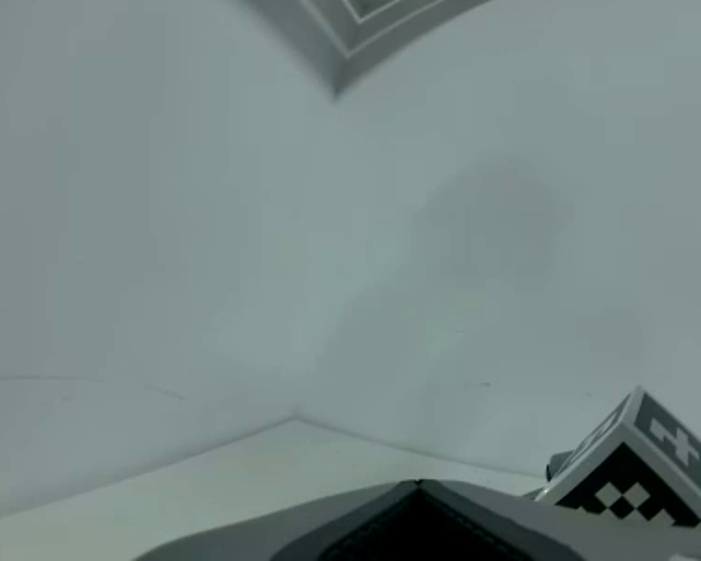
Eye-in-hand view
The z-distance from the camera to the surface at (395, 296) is 54.8cm.
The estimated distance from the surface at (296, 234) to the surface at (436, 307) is 35.4cm.
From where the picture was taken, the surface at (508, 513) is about 5.5cm away.
